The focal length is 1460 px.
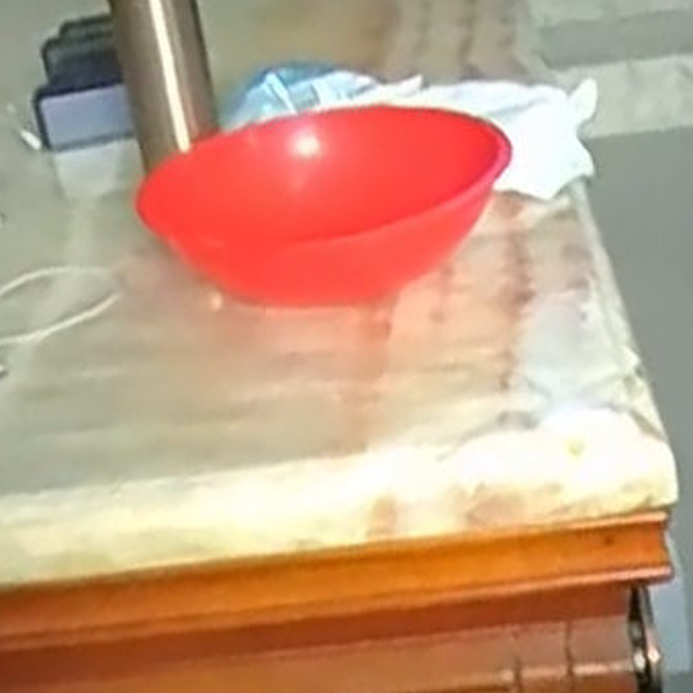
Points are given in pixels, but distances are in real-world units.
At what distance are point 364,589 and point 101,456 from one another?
0.572ft

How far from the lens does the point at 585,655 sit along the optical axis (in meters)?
0.87

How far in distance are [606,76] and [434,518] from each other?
222.3 cm

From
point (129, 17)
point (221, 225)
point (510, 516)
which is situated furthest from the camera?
point (129, 17)

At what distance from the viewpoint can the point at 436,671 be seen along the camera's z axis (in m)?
0.87

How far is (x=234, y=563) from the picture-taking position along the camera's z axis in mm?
829

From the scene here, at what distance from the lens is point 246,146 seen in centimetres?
107.2

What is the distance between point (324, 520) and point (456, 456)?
0.08 meters

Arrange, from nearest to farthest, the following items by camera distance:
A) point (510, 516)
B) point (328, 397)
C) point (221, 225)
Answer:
point (510, 516), point (328, 397), point (221, 225)

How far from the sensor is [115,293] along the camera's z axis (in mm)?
1076

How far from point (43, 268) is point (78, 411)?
9.22 inches

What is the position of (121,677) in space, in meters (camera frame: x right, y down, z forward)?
(-0.135, 0.200, 0.884)

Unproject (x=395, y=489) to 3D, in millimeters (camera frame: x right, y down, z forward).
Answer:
(27, 79, 804)

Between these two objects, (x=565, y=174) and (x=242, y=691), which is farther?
(x=565, y=174)

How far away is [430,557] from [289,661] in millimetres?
119

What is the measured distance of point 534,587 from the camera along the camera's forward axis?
836 mm

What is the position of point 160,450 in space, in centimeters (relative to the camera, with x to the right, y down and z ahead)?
(-11.0, 6.2, 86.8)

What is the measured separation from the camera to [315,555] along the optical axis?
823mm

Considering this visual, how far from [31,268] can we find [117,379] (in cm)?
21.2

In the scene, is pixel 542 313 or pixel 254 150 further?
pixel 254 150

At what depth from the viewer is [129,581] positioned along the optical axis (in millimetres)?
840

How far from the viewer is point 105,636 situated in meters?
0.86

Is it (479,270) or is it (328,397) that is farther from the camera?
(479,270)
